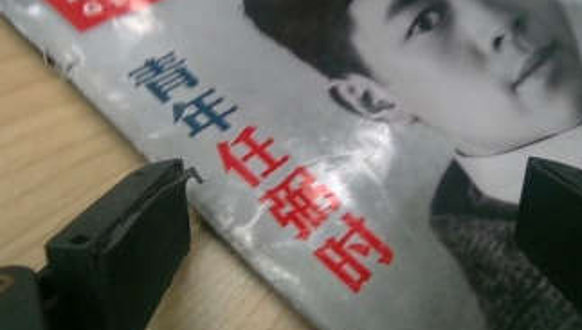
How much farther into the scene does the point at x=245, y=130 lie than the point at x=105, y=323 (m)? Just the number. 0.061
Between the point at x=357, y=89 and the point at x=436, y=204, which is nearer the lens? point at x=436, y=204
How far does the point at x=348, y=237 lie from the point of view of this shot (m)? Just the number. 0.108
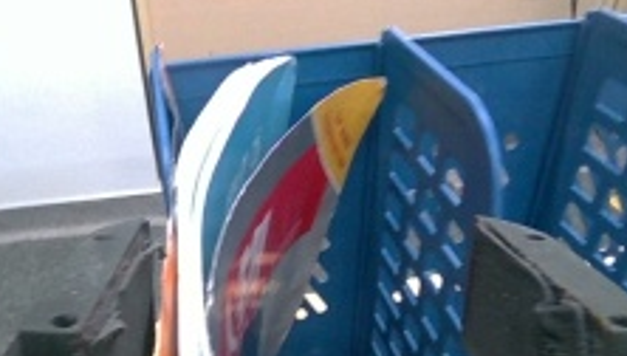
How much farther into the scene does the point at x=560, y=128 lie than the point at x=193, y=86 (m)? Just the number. 0.052
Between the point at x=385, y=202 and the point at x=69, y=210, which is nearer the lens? point at x=385, y=202
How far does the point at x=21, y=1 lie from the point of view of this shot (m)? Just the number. 1.307
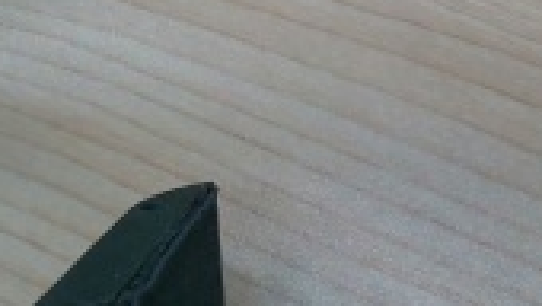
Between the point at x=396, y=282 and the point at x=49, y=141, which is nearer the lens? point at x=396, y=282
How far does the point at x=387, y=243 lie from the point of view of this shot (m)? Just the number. 0.110
